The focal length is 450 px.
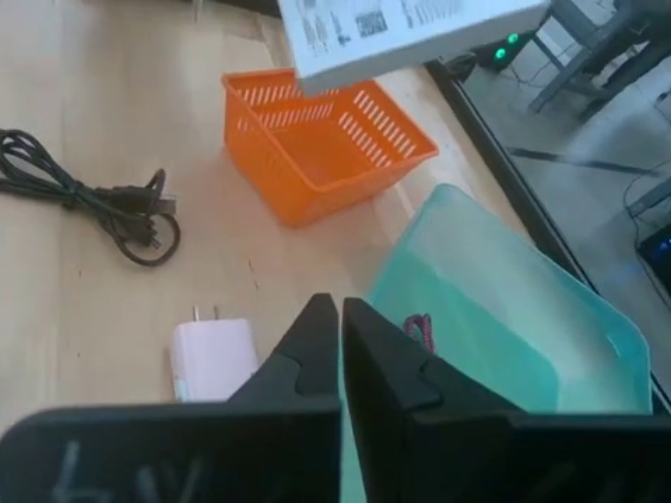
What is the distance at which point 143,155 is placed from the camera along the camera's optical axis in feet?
1.013

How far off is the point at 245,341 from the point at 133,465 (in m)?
0.204

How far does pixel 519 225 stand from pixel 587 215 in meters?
2.572

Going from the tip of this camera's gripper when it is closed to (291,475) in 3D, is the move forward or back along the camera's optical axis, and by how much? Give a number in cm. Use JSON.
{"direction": "back", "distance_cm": 7.2}

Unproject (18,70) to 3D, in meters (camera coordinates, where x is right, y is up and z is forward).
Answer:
(-0.221, 0.127, 0.301)

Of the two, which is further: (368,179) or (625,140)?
(625,140)

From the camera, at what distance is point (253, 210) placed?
0.329m

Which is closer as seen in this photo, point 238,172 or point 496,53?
point 238,172

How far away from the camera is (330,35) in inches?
9.13

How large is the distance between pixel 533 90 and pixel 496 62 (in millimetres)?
367

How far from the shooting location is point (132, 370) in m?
0.225

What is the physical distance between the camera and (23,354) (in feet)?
0.673

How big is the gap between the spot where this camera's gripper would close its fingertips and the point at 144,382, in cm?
16.0

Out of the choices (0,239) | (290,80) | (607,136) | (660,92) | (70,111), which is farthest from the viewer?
(660,92)

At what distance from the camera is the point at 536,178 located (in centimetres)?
270.9

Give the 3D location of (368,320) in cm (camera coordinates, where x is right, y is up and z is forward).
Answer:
(0.6, -1.4, 9.1)

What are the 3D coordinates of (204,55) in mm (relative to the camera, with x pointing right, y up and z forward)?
(-121, 181, 411)

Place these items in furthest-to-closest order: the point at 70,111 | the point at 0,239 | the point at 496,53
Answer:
1. the point at 496,53
2. the point at 70,111
3. the point at 0,239

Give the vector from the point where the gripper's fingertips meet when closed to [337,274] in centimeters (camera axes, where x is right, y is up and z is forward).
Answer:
(-0.2, 0.2, 22.1)

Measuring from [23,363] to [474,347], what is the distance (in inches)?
11.58

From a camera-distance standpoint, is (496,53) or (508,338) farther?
(496,53)

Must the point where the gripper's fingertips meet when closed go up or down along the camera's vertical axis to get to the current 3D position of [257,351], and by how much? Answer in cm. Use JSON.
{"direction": "down", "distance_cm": 4.0}

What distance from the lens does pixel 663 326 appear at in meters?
2.403

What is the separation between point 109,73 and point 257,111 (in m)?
0.119

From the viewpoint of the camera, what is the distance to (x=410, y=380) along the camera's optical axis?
6.8 cm

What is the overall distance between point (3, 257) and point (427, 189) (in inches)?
13.83

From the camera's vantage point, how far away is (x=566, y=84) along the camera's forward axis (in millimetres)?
3310
